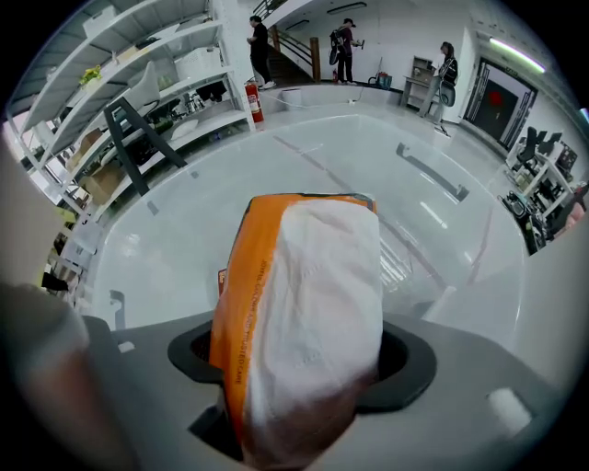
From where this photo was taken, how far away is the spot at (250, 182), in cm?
26.3 centimetres
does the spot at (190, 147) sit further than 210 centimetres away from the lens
nope
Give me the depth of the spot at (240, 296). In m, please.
0.083 metres
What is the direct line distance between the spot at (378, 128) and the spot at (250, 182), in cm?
30.8 centimetres
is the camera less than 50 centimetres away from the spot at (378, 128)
yep
